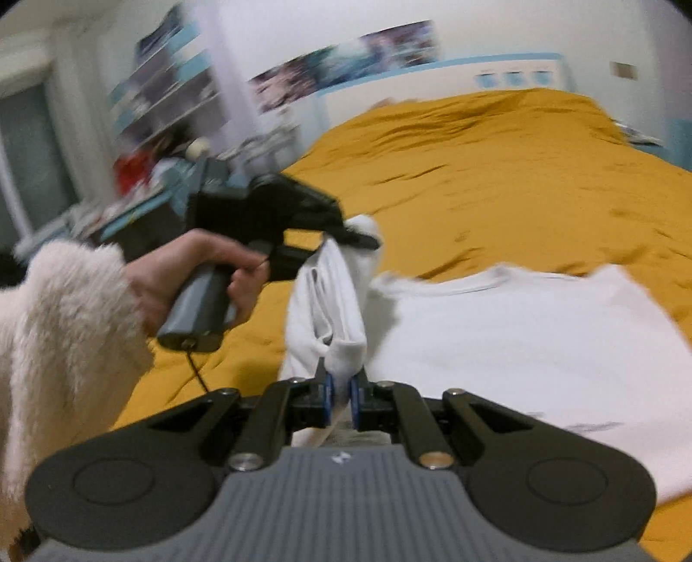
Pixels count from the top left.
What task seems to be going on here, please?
Someone seems to be folding or arranging a white garment on the bed using handheld grippers.
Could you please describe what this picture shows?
In a bedroom, a white garment lies on a bed with a mustard-yellow cover, while a black gripper in the foreground holds part of the white fabric and a hand in a fluffy cream sleeve holds another black gripper device to it.
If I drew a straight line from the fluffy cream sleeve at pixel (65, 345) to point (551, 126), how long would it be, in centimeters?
160.6
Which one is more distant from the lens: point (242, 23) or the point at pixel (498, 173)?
point (242, 23)
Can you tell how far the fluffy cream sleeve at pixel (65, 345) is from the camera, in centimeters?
13.4
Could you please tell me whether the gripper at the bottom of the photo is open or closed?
It is nearly closed, with its fingertips pinching the white fabric.
